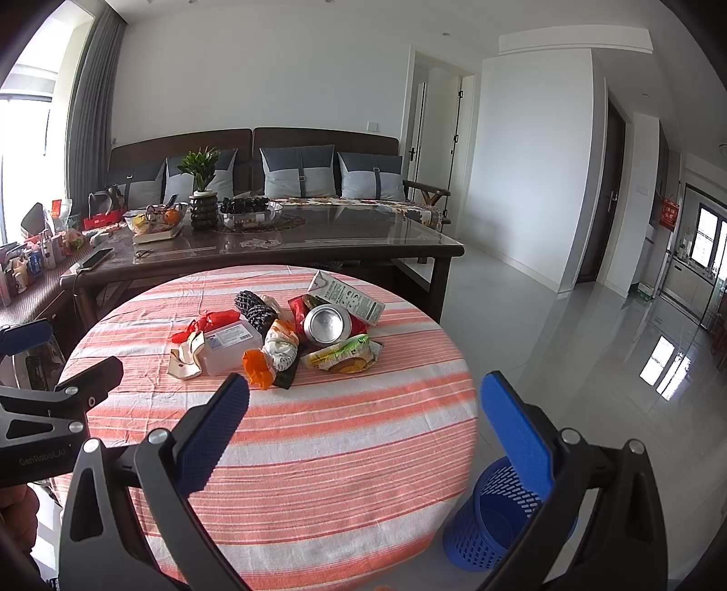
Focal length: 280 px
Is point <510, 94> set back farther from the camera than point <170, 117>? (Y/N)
Y
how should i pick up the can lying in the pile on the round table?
grip it gently around its sides so it doesn't dent, and lift slowly so the wrappers around it don't get dragged along.
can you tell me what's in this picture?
a robot gripper is over a round table with a striped cloth and a pile of wrappers, a can and other rubbish, in a bright room with a long dark table and a cushioned bench behind it.
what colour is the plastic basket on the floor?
dark blue
